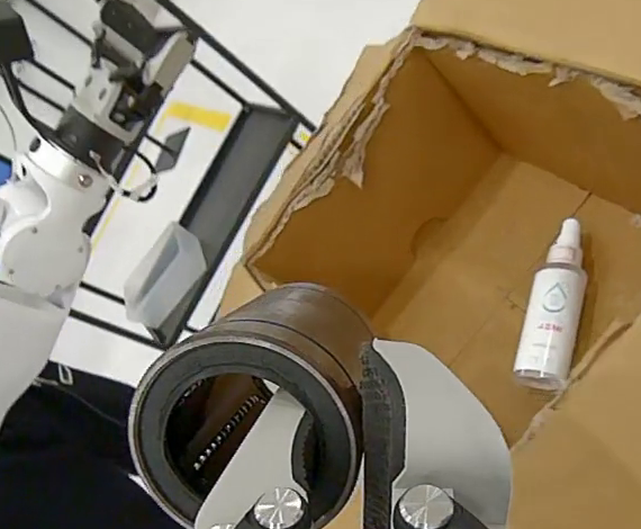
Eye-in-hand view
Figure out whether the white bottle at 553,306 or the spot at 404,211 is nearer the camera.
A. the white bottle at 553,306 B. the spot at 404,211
A
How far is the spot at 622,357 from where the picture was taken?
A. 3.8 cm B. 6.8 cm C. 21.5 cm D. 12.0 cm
C
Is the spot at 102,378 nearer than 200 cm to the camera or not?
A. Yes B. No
A
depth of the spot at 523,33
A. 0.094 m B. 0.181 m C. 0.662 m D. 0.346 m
D
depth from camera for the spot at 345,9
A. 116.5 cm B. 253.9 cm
B
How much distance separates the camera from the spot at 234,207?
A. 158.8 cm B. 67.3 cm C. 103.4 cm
A
